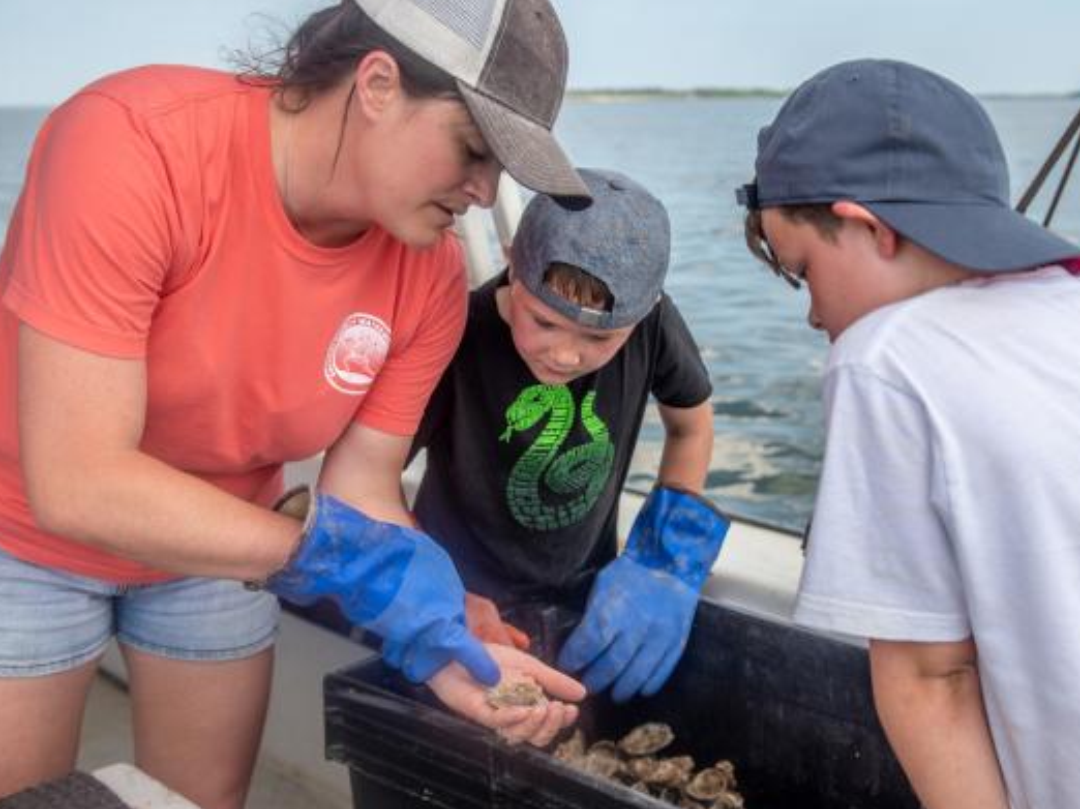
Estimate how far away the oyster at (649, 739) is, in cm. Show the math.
Opposite edges: (622, 752), (671, 728)
True size ≈ 7.8 cm
Apparent size = √((671 − 622)² + (752 − 728)²) = 55 px
Focal length ≈ 1240 px
Depth = focal length × true size / apparent size = 1240 × 7.8 / 55 = 175.9 cm
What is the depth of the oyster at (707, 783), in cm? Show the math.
Opposite edges: (686, 792), (734, 770)
True size ≈ 7.1 cm
Apparent size = √((734 − 686)² + (792 − 770)²) = 53 px
Depth = focal length × true size / apparent size = 1240 × 7.1 / 53 = 166.1 cm
